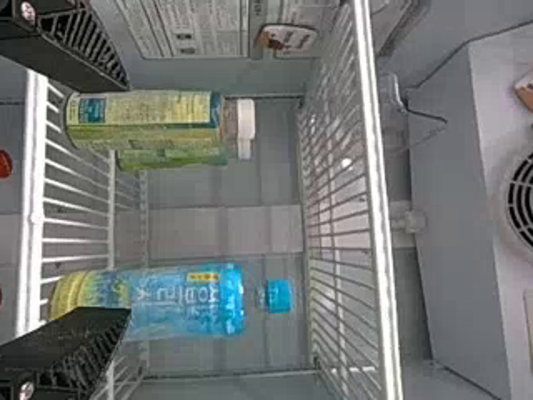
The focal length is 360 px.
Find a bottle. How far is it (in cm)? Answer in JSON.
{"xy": [185, 300], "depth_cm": 30.5}
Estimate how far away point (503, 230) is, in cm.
43.6
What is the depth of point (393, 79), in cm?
32.7
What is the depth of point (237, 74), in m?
0.553
